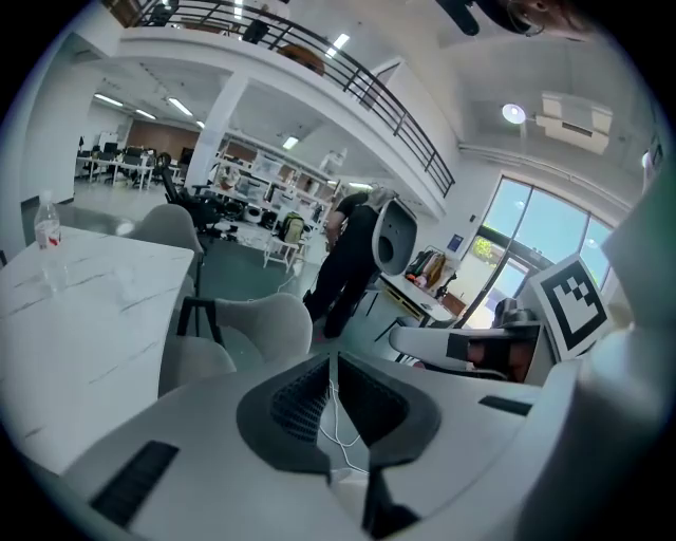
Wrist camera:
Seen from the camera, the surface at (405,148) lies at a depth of 2.49 m.
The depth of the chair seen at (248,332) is 0.55 m.
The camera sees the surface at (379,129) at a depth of 2.12 m.
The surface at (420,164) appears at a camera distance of 3.04 m.
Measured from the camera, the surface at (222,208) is 2.05 m away.
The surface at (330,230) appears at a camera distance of 1.22 m.
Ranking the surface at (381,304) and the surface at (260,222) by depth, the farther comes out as the surface at (381,304).
